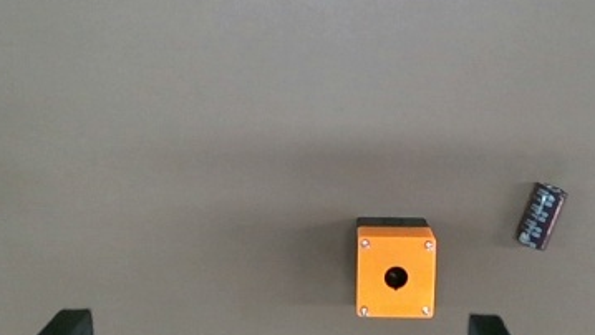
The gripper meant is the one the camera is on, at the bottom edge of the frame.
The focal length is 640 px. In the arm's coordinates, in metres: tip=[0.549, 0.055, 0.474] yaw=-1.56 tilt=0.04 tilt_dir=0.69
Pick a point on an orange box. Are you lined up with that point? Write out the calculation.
Orange box: at (396, 247)
Where the gripper would land: (326, 116)
Error right in the picture ≈ 0.066 m
Error up in the picture ≈ -0.117 m
Picture right, in the arm's axes = (cos(yaw), sin(yaw)) = (cos(-1.56), sin(-1.56)) = (0.011, -1.000)
Picture up, in the arm's axes = (-sin(yaw), cos(yaw)) = (1.000, 0.011)
Move = error right × picture right + error up × picture up = 0.066 × (0.011, -1.000) + (-0.117) × (1.000, 0.011) = (-0.116, -0.067) m
Goal = tip + move = (0.549, 0.055) + (-0.116, -0.067) = (0.433, -0.012) m
Length of the move = √((-0.116)² + (-0.067)²) = 0.134 m
Lined up (within 0.02 m)? 0.134 ≥ 0.02, so no
